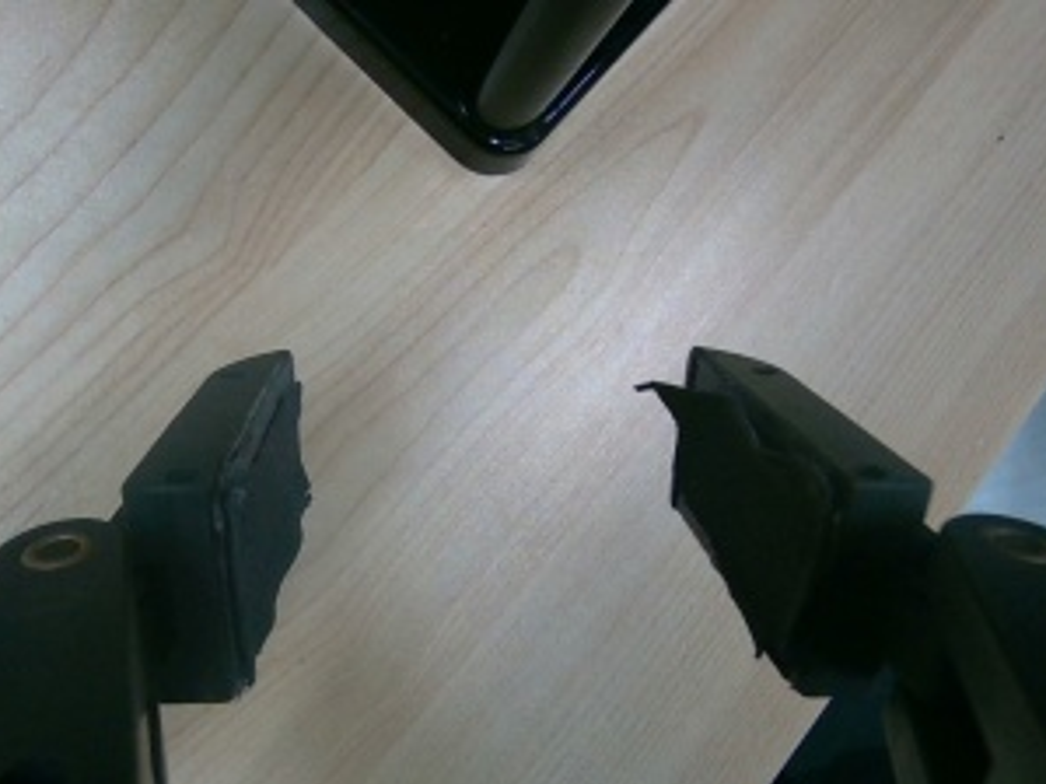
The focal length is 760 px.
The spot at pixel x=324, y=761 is 0 mm above the table.
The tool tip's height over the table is 61 mm.
